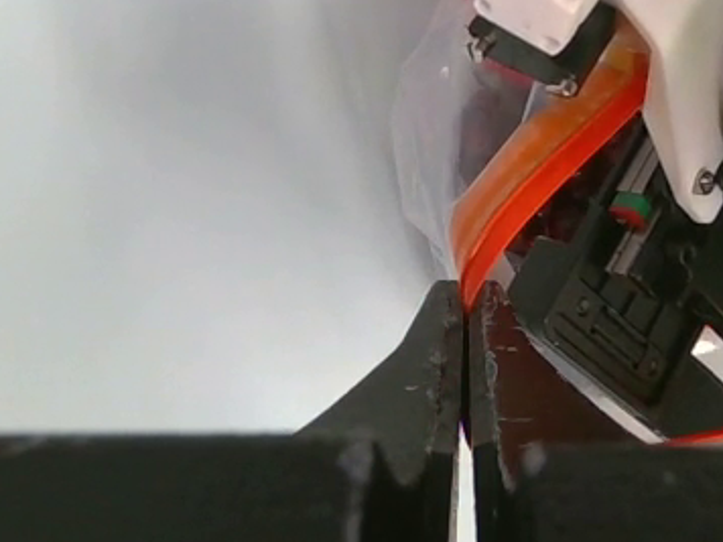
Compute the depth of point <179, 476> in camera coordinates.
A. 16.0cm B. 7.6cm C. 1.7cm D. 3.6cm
D.
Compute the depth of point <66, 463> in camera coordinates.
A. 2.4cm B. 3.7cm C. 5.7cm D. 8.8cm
B.
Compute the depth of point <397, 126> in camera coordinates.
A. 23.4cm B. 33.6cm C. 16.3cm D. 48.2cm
B.
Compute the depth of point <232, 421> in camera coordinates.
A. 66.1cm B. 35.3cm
B.
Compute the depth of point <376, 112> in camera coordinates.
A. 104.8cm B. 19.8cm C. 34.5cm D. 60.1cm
C.
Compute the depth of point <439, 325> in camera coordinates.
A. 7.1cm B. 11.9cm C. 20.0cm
B.
